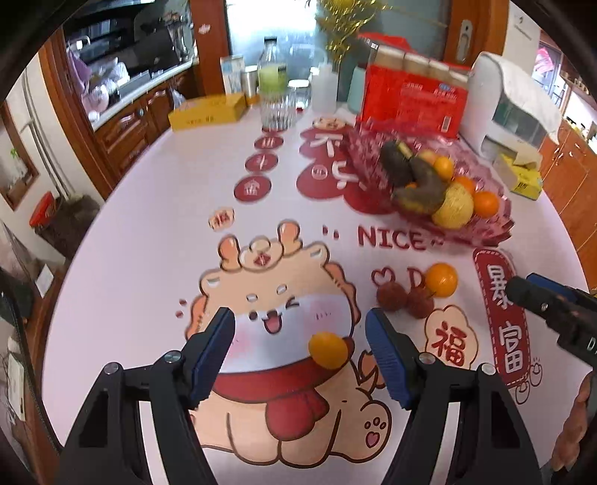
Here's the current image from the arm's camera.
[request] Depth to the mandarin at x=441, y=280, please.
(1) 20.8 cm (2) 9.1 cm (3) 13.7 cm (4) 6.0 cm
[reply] 1
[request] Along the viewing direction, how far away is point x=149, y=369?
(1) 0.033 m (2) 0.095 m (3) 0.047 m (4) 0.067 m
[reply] 4
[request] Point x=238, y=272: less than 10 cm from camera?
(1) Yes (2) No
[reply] 2
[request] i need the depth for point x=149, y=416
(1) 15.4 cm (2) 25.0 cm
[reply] 1
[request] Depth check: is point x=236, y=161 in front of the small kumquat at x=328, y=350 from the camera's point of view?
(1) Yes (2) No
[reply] 2
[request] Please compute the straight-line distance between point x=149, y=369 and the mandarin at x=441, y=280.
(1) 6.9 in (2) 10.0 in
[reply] 2
